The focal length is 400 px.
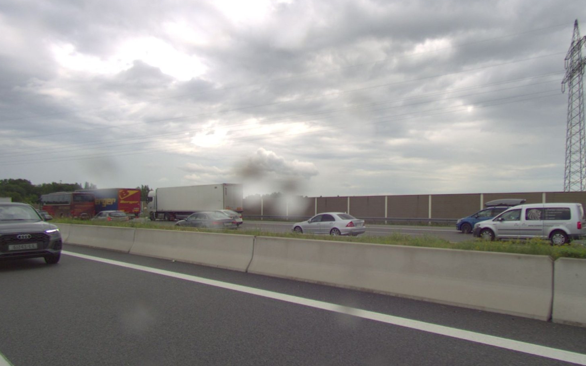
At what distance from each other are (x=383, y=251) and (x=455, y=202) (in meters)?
32.9

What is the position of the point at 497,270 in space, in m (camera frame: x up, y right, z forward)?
(-1.17, 2.82, 5.28)

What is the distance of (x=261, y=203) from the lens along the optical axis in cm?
5596

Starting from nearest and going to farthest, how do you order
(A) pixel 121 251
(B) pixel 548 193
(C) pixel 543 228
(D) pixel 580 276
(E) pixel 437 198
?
(D) pixel 580 276
(A) pixel 121 251
(C) pixel 543 228
(B) pixel 548 193
(E) pixel 437 198

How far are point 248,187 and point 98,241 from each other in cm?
2762

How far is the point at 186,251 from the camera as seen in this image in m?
10.9

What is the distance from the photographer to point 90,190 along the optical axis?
52.5 m

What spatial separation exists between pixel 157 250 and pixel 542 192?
3125cm

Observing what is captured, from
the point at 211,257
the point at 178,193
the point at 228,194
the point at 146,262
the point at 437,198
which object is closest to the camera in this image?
the point at 211,257

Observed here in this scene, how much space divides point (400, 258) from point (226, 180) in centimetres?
3546

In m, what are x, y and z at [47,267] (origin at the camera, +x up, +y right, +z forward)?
(-2.12, -6.30, 10.65)

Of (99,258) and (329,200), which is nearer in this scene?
(99,258)

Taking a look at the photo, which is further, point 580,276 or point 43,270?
point 43,270

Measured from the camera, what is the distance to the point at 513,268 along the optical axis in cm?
516

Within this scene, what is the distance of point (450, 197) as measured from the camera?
121 ft

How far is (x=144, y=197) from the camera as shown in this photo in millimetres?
47971

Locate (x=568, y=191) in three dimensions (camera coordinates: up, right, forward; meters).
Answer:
(-0.66, 21.71, 30.15)

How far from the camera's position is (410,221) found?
37622mm

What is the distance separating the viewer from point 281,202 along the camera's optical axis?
53075 mm

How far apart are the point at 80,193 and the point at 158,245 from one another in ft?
143

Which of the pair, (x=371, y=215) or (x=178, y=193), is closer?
(x=371, y=215)

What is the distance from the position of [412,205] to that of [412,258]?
35.0m

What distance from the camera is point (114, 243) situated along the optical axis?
1409 cm
